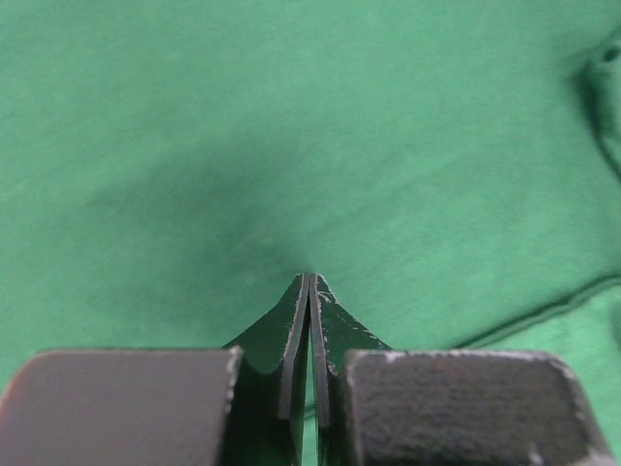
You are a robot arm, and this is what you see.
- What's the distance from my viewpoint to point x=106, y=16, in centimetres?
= 14.3
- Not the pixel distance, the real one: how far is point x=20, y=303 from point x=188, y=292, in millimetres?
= 69
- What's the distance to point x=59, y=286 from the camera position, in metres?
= 0.152
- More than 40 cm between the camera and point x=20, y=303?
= no
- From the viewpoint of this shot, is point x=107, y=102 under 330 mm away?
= yes
